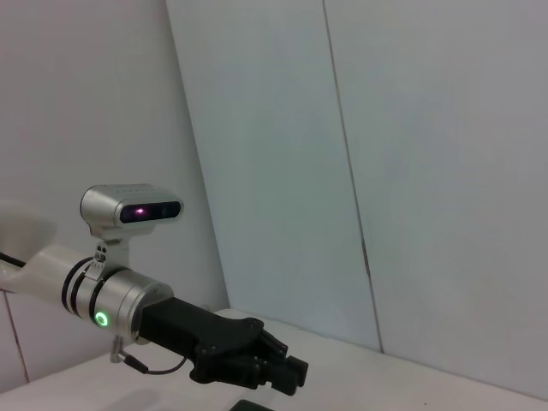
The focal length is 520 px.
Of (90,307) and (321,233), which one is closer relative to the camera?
(90,307)

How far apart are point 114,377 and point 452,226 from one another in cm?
54.9

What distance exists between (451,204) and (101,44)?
2.156ft

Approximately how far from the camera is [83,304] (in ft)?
1.656

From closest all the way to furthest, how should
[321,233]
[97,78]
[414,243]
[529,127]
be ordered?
[529,127] → [414,243] → [321,233] → [97,78]

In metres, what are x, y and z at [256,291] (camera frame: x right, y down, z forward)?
(-0.043, 0.154, 0.942)

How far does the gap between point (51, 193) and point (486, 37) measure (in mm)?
684

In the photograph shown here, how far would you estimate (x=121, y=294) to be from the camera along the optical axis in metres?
0.496

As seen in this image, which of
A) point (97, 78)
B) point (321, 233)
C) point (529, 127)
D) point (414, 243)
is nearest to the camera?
point (529, 127)

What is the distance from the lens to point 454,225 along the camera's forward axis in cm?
55.7

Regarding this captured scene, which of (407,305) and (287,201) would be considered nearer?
(407,305)

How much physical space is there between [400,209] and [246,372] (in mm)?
275

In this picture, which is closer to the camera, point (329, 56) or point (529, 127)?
point (529, 127)

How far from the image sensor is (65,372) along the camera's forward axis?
2.771 ft

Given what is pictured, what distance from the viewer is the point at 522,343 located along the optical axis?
52.3 centimetres

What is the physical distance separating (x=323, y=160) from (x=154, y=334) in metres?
0.336

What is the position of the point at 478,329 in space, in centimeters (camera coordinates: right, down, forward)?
(21.4, 13.2, 56.3)

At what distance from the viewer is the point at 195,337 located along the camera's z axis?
1.513ft

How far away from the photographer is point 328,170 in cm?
70.2

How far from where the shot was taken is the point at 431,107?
54.5cm

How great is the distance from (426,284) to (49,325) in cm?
61.0

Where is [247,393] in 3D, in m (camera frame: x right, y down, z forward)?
(-0.041, 0.234, 0.654)

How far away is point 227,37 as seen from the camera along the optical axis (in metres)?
0.825
